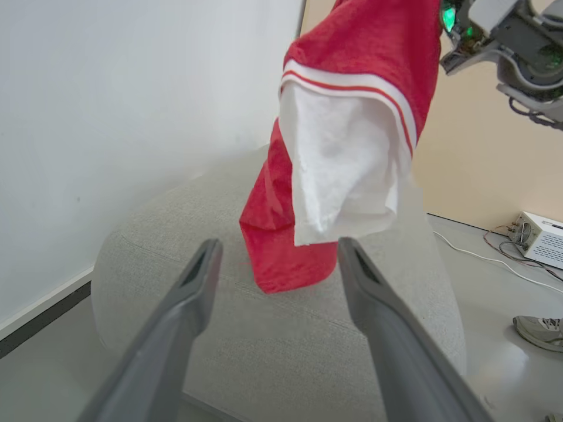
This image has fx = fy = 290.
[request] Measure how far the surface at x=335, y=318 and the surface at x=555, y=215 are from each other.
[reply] The actual distance between the surface at x=335, y=318 and the surface at x=555, y=215 is close to 1780 mm.
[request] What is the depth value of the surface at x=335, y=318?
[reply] From the viewpoint of this photo, the surface at x=335, y=318 is 344 mm away.
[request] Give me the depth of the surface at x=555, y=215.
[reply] Measured from the camera, the surface at x=555, y=215 is 1471 mm away.
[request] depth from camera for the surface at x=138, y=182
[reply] The distance between the lens and the surface at x=138, y=182 is 746 mm.
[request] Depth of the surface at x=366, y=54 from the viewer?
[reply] The camera is separated from the surface at x=366, y=54 by 213 mm.
